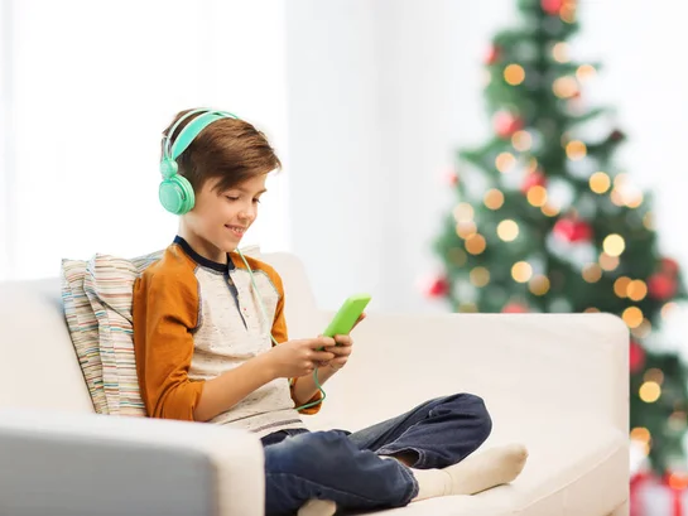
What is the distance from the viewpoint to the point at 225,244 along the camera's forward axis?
2008mm

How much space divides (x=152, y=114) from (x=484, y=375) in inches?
60.4

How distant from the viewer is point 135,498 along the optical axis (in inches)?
53.9

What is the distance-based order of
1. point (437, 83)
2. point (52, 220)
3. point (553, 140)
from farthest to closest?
point (437, 83) > point (553, 140) > point (52, 220)

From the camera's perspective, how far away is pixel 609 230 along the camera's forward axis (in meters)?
3.76

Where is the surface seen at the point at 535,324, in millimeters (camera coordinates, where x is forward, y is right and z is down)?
(2563, 431, 150)

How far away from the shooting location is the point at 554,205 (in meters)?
4.00

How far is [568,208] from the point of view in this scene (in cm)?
384

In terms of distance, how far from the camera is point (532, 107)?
3868 mm

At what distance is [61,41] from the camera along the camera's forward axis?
3231mm

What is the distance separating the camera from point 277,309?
7.28ft

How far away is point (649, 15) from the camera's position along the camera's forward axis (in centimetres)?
430

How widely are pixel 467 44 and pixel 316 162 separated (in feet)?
2.77

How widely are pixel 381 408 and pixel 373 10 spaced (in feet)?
8.98

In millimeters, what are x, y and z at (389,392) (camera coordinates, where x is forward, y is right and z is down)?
(2622, 105, 311)

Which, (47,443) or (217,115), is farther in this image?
(217,115)

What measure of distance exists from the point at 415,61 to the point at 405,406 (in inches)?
104

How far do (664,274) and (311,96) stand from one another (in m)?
1.57

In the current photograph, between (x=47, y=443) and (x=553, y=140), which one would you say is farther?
(x=553, y=140)

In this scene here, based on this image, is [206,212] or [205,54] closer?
[206,212]

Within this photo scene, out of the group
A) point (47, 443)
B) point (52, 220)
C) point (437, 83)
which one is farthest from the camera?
point (437, 83)

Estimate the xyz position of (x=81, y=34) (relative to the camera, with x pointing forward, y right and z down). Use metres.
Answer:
(3.30, -0.76, -0.65)

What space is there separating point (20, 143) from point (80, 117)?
233 mm
